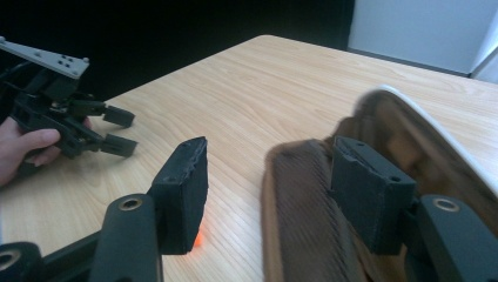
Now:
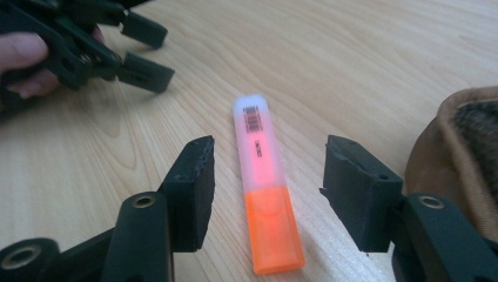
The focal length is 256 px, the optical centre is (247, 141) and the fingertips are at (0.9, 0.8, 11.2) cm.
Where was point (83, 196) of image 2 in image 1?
[76, 224]
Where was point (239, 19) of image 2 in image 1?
[184, 104]
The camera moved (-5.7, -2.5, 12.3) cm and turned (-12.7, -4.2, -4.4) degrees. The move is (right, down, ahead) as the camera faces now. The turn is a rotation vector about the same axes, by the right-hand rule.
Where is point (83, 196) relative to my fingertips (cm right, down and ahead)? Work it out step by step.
Same point in image 1: (76, 224)
Lens distortion: small
Without the rotation = (76, 224) rotated by (12.7, 4.2, 4.4) degrees = (105, 151)
Shift in y = 151 - 196 = -45 px
Pixels from centre = 151 - 141 = 10 px
Depth = (focal length * move down - pixels from centre * move ahead) / shift = (256 * (-2.5) - 10 * 12.3) / (-45) = (-640 - 123) / (-45) = -763 / (-45) = 17.0 cm
Right of the camera = (x - centre x) * depth / focal length = (83 - 247) * 17.0 / 256 = -10.9 cm
Down from the camera = (y - centre y) * depth / focal length = (196 - 141) * 17.0 / 256 = 3.7 cm
Offset = (right, down, depth) - fingertips = (-10.9, 3.7, 17.0) - (0.9, 0.8, 11.2) = (-11.8, 2.9, 5.8) cm
Between the fingers? no
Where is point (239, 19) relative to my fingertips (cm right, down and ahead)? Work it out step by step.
Same point in image 1: (184, 104)
Lens distortion: small
Without the rotation = (184, 104) rotated by (12.7, 4.2, 4.4) degrees = (206, 40)
Shift in x = 206 - 239 = -33 px
Pixels from centre = 206 - 247 = -41 px
Depth = (focal length * move right - pixels from centre * move ahead) / shift = (256 * (-5.7) - (-41) * 12.3) / (-33) = (-1459.2 - (-504.3)) / (-33) = -954.9 / (-33) = 28.9 cm
Right of the camera ≈ -1.0 cm
Down from the camera ≈ -14.0 cm
Offset = (right, down, depth) - fingertips = (-1.0, -14.0, 28.9) - (0.9, 0.8, 11.2) = (-1.9, -14.8, 17.7) cm
Between the fingers? no
